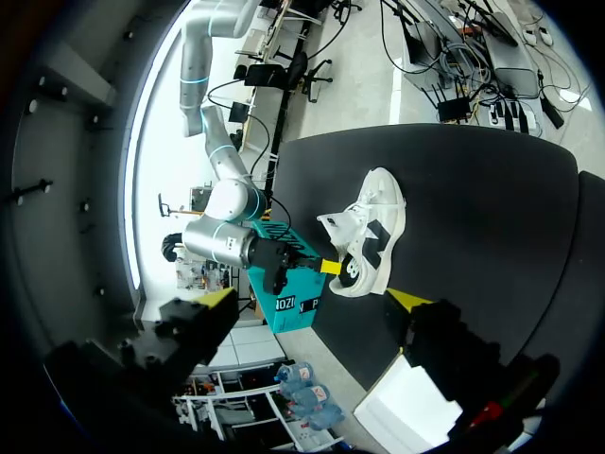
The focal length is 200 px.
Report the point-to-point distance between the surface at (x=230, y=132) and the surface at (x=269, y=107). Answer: approx. 86.4 centimeters
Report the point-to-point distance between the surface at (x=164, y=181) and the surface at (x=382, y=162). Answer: approx. 328.5 centimeters
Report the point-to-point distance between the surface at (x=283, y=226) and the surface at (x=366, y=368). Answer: approx. 65.4 centimeters
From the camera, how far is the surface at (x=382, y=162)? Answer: approx. 44.5 centimeters
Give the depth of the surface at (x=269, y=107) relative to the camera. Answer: approx. 300.2 centimeters
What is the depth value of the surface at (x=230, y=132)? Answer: approx. 271.6 centimeters
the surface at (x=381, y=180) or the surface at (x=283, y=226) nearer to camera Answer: the surface at (x=381, y=180)
